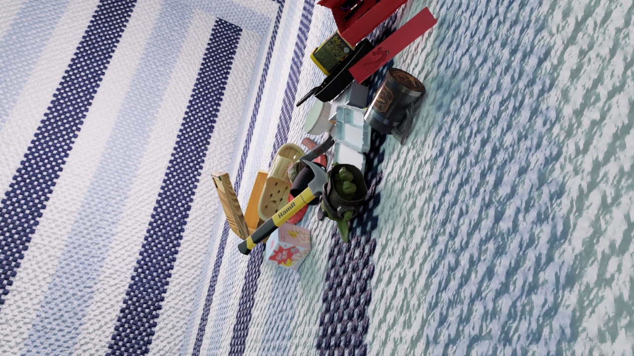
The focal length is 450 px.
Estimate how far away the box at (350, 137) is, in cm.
107.3
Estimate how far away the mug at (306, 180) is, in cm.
121.5
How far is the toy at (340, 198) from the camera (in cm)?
98.4
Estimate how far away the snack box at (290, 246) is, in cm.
122.4
